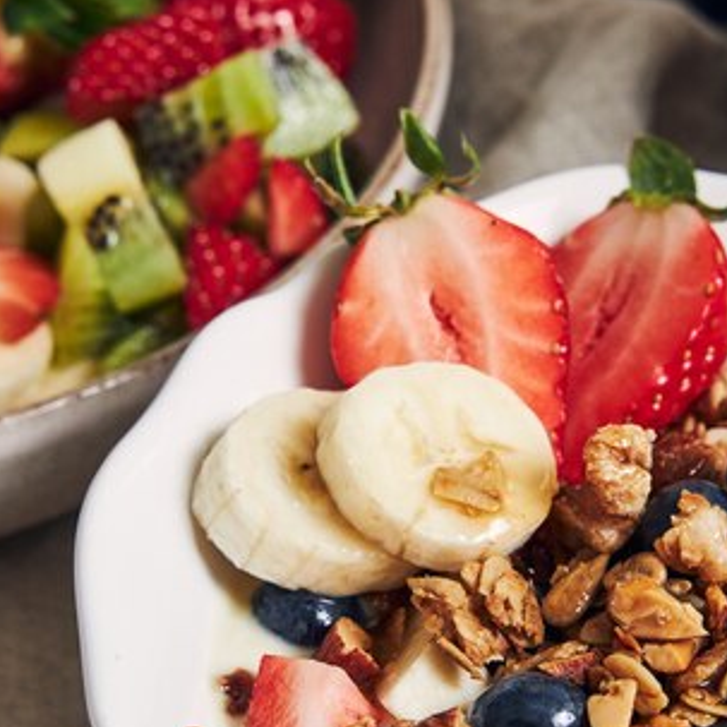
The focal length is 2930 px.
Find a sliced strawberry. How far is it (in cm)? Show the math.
Position in the image: (649, 298)
Opposite edges: (574, 478), (687, 157)
Span in the image = sqrt((687 - 574)^2 + (478 - 157)^2) = 340 px
True span: about 4.5 cm
Distance = focal length * true span / span in the image = 2930 * 4.5 / 340 = 38.8 cm
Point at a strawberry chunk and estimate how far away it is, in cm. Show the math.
Position in the image: (454, 301)
Opposite edges: (346, 265), (565, 339)
Span in the image = sqrt((565 - 346)^2 + (339 - 265)^2) = 231 px
True span: about 3.0 cm
Distance = focal length * true span / span in the image = 2930 * 3.0 / 231 = 38.1 cm
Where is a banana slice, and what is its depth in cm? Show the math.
Position in the image: (437, 464)
Opposite edges: (320, 428), (550, 500)
Span in the image = sqrt((550 - 320)^2 + (500 - 428)^2) = 241 px
True span: about 3.0 cm
Distance = focal length * true span / span in the image = 2930 * 3.0 / 241 = 36.5 cm
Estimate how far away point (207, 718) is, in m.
0.351
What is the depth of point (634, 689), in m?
0.338
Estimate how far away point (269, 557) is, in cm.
35.9
